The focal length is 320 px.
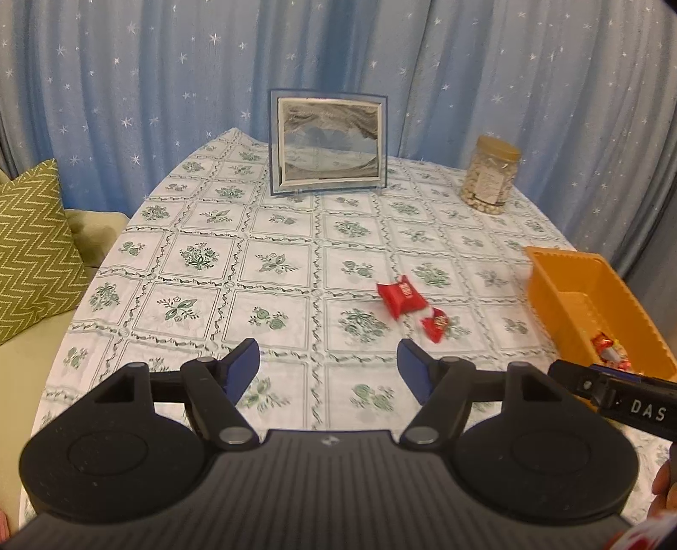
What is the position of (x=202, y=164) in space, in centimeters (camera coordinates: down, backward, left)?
(-22.2, -57.0, 27.3)

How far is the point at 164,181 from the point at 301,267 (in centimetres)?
33.3

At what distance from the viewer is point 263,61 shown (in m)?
0.615

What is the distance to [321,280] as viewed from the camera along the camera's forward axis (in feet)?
1.242

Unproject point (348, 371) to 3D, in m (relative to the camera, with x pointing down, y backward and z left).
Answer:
(0.091, -0.291, -0.009)

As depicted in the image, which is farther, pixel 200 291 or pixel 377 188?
pixel 377 188

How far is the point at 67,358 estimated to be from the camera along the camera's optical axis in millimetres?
231

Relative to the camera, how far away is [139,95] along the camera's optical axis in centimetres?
60.0

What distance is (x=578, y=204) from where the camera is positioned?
832 mm

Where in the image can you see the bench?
(35, 393)

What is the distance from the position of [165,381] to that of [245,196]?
0.453 m

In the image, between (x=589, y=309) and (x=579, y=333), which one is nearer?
(x=579, y=333)

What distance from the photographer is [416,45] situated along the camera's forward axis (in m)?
0.580

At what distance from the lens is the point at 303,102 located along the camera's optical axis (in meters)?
0.454

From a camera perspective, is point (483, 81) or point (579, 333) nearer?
point (579, 333)

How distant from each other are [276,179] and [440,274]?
29.0cm

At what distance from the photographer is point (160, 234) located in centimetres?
39.0

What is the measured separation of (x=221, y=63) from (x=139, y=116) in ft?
0.866
